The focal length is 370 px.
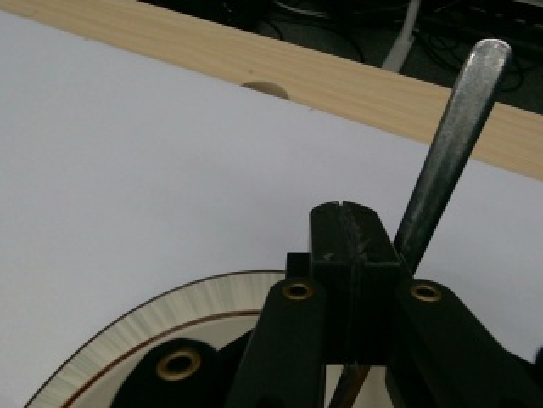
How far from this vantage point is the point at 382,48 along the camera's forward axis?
141.5 cm

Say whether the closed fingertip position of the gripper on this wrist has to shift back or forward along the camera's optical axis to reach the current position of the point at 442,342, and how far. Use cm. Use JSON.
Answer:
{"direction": "back", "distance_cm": 5.6}

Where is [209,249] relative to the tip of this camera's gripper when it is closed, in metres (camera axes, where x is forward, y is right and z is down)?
(0.092, -0.051, 0.018)

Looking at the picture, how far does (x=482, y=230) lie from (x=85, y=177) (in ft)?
0.782

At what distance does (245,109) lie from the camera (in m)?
0.264

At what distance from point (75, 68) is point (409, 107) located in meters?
0.264

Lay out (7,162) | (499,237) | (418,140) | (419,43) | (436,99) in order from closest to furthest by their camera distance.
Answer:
(499,237) → (7,162) → (418,140) → (436,99) → (419,43)

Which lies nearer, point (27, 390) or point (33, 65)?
point (27, 390)

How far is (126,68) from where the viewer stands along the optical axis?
29.5cm

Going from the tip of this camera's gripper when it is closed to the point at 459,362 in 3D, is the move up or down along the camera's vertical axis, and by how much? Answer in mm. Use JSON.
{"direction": "down", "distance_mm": 16}

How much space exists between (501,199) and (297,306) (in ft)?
0.659

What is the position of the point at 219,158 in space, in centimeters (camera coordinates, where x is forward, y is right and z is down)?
(23.9, -3.2, -2.9)

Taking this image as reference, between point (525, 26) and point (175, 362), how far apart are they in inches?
78.46

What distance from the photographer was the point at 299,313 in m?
0.065

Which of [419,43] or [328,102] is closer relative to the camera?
[328,102]

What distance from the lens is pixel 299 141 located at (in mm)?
244

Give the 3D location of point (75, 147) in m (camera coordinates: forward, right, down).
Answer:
(0.250, -0.126, -0.037)

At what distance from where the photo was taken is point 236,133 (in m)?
0.251

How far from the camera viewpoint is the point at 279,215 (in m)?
0.213

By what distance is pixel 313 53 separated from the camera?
1.100 ft

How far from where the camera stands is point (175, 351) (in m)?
0.062

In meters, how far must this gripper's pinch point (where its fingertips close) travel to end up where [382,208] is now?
0.112

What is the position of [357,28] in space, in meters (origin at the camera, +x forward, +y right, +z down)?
(1.494, 0.356, -0.726)

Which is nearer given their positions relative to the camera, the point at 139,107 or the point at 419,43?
the point at 139,107

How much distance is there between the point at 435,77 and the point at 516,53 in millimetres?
425

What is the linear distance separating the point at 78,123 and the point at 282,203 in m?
0.154

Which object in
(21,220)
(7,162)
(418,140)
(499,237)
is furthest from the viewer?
(418,140)
